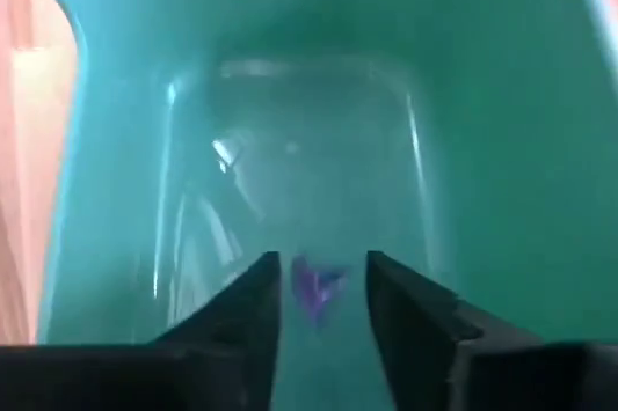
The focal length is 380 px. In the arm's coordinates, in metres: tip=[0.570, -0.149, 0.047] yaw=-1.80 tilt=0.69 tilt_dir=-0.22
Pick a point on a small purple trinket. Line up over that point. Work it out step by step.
Small purple trinket: pixel (315, 288)
Going straight down, the gripper lands at: (320, 282)
Error right in the picture ≈ -0.001 m
Error up in the picture ≈ -0.002 m
Picture right, in the arm's axes = (cos(yaw), sin(yaw)) = (cos(-1.80), sin(-1.80)) = (-0.227, -0.974)
Picture up, in the arm's axes = (-sin(yaw), cos(yaw)) = (0.974, -0.227)
Move = error right · picture right + error up · picture up = -0.001 · (-0.227, -0.974) + (-0.002) · (0.974, -0.227) = (-0.002, 0.001) m
Goal = tip + move = (0.570, -0.149) + (-0.002, 0.001) = (0.568, -0.148) m
Distance to move = √((-0.002)² + 0.001²) = 0.002 m
Lined up to begin with (within 0.02 m)? 0.002 < 0.02, so yes
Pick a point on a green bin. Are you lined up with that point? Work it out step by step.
Green bin: pixel (494, 132)
Going straight down, the gripper lands at: (320, 282)
Error right in the picture ≈ 0.060 m
Error up in the picture ≈ 0.048 m
Picture right, in the arm's axes = (cos(yaw), sin(yaw)) = (cos(-1.80), sin(-1.80)) = (-0.227, -0.974)
Picture up, in the arm's axes = (-sin(yaw), cos(yaw)) = (0.974, -0.227)
Move = error right · picture right + error up · picture up = 0.060 · (-0.227, -0.974) + 0.048 · (0.974, -0.227) = (0.033, -0.069) m
Goal = tip + move = (0.570, -0.149) + (0.033, -0.069) = (0.603, -0.218) m
Distance to move = √(0.033² + (-0.069)²) = 0.076 m
Lined up (within 0.02 m)? 0.076 ≥ 0.02, so no
